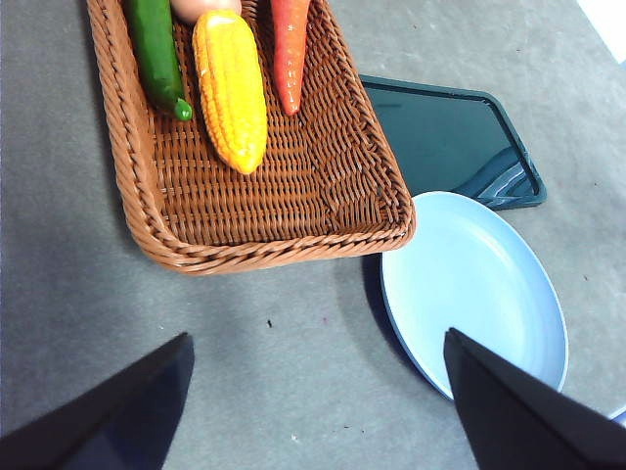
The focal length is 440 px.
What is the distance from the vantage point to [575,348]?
0.448m

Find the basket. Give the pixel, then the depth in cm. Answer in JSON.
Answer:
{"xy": [245, 187], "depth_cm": 33.1}

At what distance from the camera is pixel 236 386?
0.907 feet

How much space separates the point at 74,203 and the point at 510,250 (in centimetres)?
38.3

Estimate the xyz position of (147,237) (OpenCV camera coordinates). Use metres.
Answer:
(-0.087, 0.001, 0.225)

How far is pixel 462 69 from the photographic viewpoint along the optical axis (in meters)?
0.600

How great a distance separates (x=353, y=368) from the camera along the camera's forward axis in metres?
0.321

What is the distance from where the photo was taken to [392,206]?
328 mm

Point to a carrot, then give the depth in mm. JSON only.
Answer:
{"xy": [290, 54], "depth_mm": 373}

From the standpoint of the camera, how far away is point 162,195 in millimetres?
295

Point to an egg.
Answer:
(201, 9)

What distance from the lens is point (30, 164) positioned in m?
0.279

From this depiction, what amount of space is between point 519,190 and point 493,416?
1.589ft

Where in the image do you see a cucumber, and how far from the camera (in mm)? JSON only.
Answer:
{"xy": [157, 50], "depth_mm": 314}

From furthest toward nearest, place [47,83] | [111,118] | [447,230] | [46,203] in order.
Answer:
1. [447,230]
2. [47,83]
3. [46,203]
4. [111,118]

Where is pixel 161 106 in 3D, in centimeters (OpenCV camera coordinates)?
(-10.7, -8.7, 30.1)

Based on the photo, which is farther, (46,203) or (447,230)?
(447,230)

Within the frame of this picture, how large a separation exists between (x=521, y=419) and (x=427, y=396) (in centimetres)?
27.5

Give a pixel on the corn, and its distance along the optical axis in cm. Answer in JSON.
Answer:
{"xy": [232, 87], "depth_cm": 30.6}

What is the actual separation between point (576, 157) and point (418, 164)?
329 mm

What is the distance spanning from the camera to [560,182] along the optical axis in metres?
0.587

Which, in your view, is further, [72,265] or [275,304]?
[275,304]
